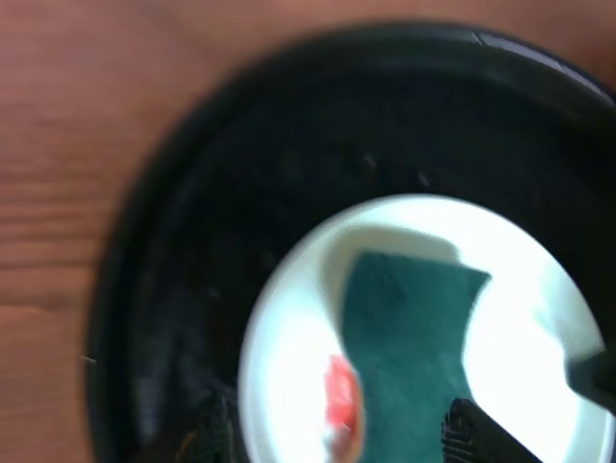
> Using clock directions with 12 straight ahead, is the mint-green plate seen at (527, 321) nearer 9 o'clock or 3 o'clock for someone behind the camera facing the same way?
3 o'clock.
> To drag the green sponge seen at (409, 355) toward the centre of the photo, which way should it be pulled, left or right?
Left.
